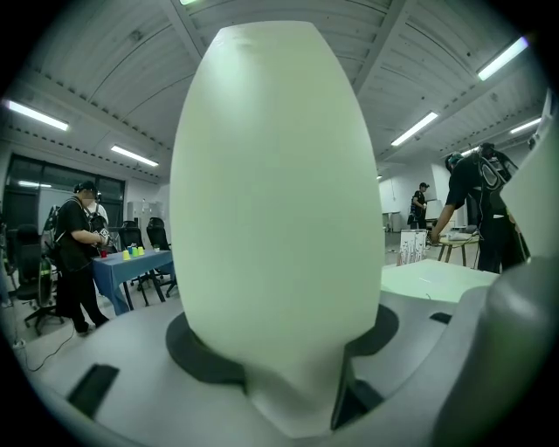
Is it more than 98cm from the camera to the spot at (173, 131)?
yes

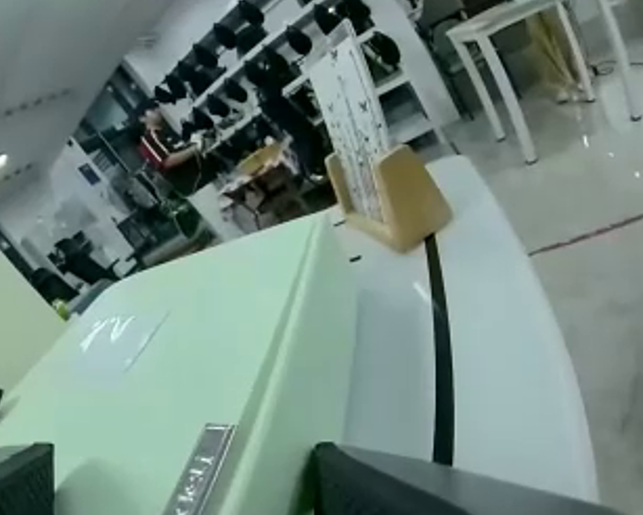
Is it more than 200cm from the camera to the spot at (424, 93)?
yes

